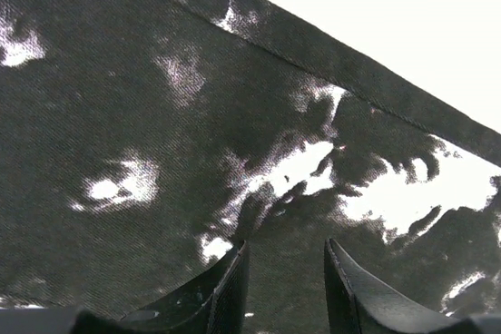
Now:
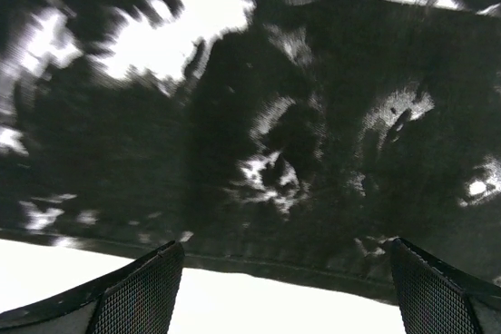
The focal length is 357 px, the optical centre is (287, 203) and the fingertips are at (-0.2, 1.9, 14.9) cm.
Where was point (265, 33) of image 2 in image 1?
[492, 216]
